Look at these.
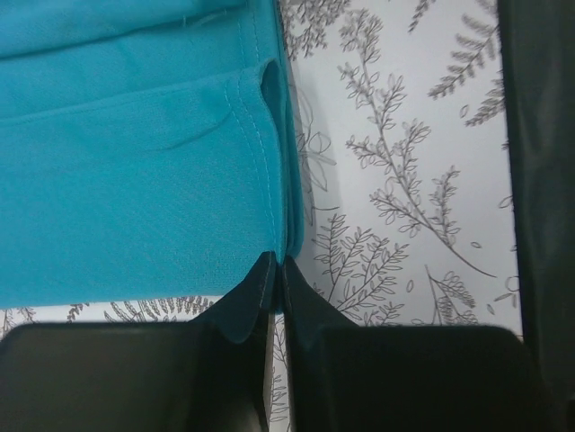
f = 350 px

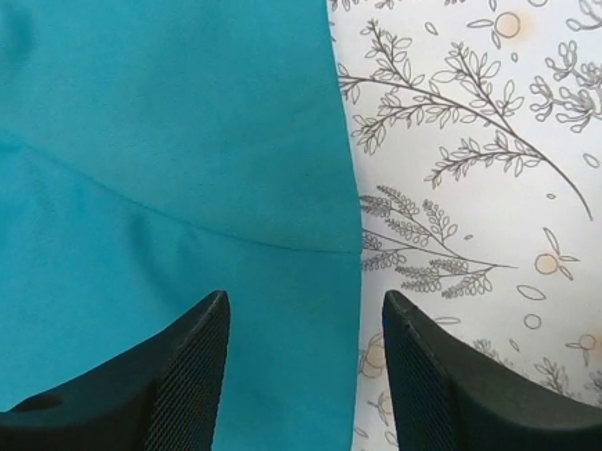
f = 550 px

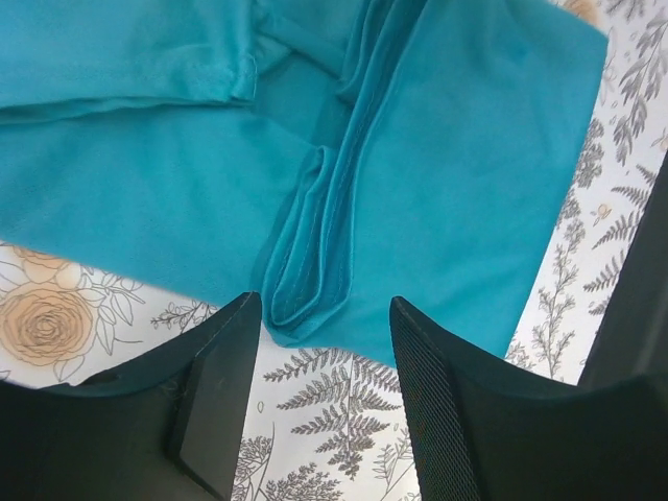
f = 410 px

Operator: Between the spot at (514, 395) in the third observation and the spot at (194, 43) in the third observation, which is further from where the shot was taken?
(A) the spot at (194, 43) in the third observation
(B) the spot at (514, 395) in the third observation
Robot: A
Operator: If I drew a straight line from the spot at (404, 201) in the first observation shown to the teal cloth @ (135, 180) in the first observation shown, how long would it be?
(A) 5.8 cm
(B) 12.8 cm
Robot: B
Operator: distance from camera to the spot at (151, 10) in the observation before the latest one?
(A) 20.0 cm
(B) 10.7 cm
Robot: A
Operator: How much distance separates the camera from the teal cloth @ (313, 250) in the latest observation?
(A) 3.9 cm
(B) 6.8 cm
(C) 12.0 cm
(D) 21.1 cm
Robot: D
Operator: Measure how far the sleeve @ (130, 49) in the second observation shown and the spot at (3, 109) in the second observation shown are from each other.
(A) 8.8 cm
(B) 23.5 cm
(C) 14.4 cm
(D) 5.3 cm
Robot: D
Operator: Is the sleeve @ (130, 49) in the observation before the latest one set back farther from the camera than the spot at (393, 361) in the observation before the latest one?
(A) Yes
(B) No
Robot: A
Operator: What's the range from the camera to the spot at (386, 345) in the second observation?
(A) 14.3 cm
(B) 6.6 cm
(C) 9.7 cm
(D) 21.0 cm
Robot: A
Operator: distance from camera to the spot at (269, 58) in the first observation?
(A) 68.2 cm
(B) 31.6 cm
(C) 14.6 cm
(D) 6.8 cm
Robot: C
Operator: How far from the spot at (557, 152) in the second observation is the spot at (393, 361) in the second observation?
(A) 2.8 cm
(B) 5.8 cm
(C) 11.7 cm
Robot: C
